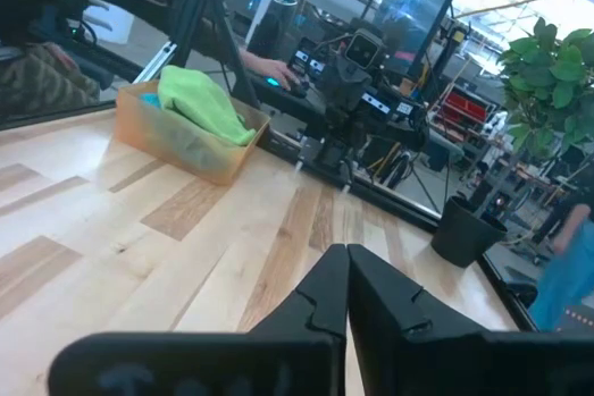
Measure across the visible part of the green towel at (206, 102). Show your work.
True size ≈ 14.3 cm
Edge pixels: (160, 79), (241, 120)
Size in pixels = sqrt((241 - 160)^2 + (120 - 79)^2) = 91 px
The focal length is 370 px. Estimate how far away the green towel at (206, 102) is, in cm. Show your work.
Depth = focal length * true size / size in pixels = 370 * 14.3 / 91 = 58.1 cm
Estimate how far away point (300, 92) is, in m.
1.102
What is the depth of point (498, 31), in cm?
331.8
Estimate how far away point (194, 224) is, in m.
0.410
